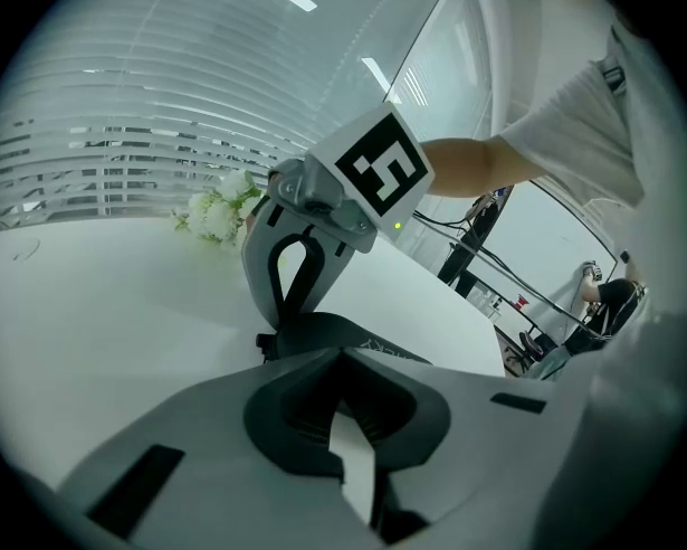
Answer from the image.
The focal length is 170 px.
<question>I want to know how far the spot at pixel (x=276, y=201) is from the camera.
A: 19.4 centimetres
B: 11.2 centimetres
C: 6.5 centimetres
D: 33.5 centimetres</question>
<answer>B</answer>
<question>How far does the spot at pixel (x=276, y=201) sit from the spot at pixel (x=273, y=119)?
A: 27.6 centimetres
B: 40.9 centimetres
C: 60.8 centimetres</question>
<answer>A</answer>
<question>Identify whichever of the spot at pixel (x=464, y=276) and the spot at pixel (x=240, y=304) lies farther from the camera.
A: the spot at pixel (x=240, y=304)
B: the spot at pixel (x=464, y=276)</question>
<answer>B</answer>
<question>The spot at pixel (x=272, y=157) is less than 61 centimetres from camera, true?
A: Yes
B: No</question>
<answer>A</answer>
<question>Tell me how far into the scene the spot at pixel (x=359, y=358) sits, measured from the camera.
A: 2.5 centimetres
B: 4.8 centimetres
C: 9.1 centimetres</question>
<answer>C</answer>
<question>From where this photo was taken, how far away is the spot at pixel (x=321, y=185)?
A: 10.2 centimetres
B: 2.5 centimetres
C: 20.8 centimetres
D: 5.0 centimetres</question>
<answer>A</answer>
<question>Distance of the spot at pixel (x=273, y=119) from the lens?
A: 22.9 centimetres
B: 49.8 centimetres</question>
<answer>A</answer>
